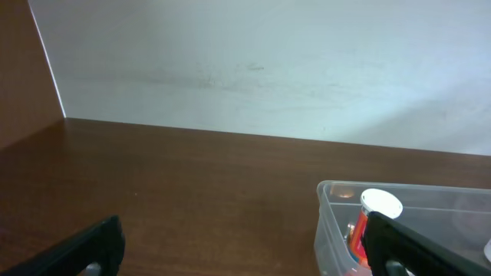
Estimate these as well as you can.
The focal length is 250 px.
From the fingertips, the nearer of the container near [447, 211] and the white cap near [379, 200] is the white cap.
